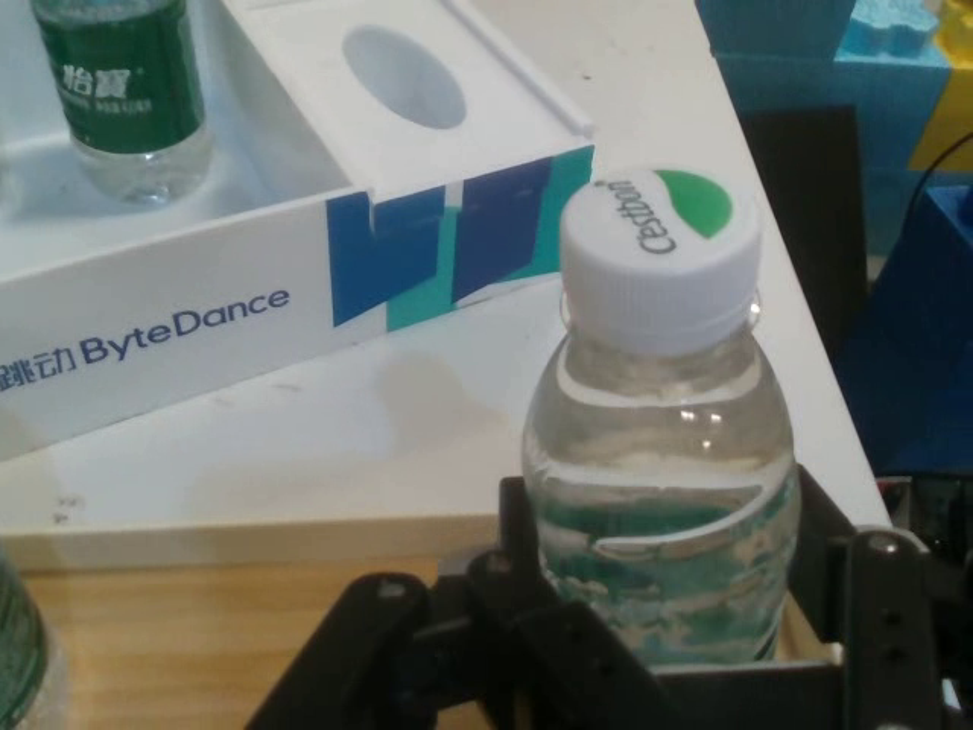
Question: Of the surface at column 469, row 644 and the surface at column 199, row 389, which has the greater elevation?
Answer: surface at column 469, row 644

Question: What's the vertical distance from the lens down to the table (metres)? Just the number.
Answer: 0.283

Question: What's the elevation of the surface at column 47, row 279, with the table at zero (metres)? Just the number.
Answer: 0.076

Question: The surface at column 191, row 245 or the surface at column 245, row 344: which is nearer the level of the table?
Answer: surface at column 245, row 344

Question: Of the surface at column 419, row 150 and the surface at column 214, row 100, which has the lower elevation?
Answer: surface at column 214, row 100

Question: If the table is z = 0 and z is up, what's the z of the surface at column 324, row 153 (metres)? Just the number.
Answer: 0.074

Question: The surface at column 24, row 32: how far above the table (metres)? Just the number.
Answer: 0.060

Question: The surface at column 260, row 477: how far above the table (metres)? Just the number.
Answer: 0.000

